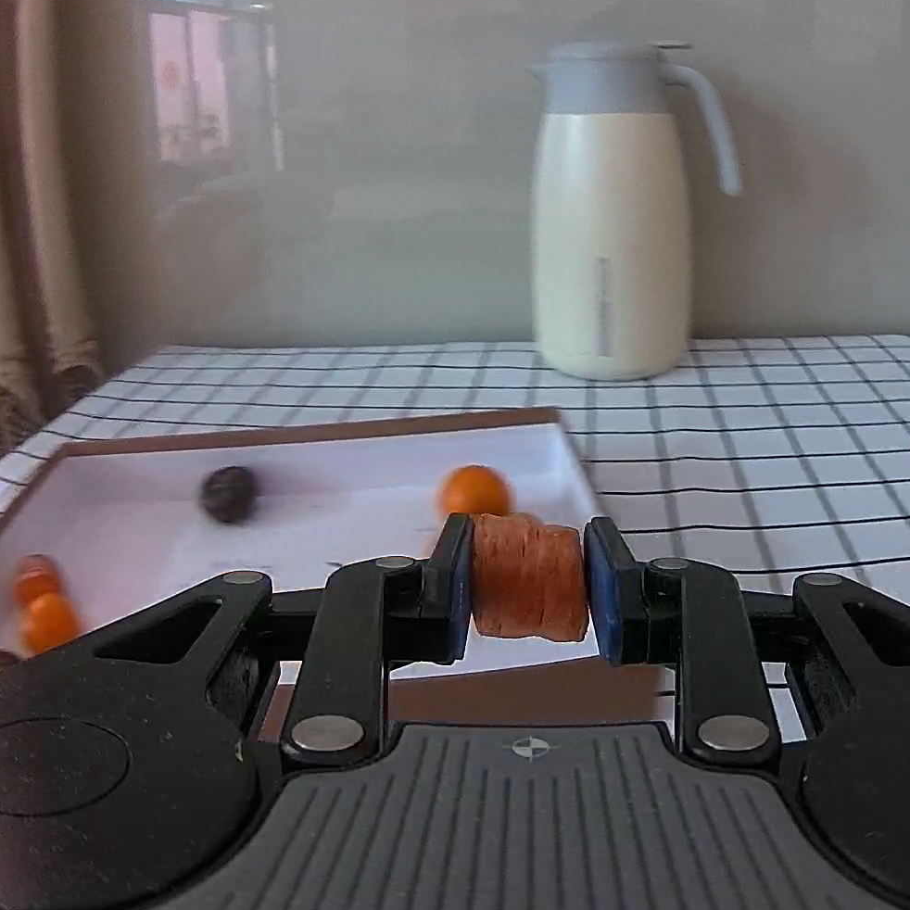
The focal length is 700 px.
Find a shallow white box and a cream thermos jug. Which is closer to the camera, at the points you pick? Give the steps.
Shallow white box: at (309, 533), depth ≈ 37.4 cm
Cream thermos jug: at (614, 218), depth ≈ 52.4 cm
Depths: 37.4 < 52.4
Answer: shallow white box
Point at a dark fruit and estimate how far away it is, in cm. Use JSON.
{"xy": [230, 493], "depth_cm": 37.7}
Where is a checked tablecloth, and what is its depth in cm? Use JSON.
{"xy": [810, 468], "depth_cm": 42.5}
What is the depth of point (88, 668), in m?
0.063
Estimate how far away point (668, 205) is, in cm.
53.7
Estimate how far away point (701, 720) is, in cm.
6.3
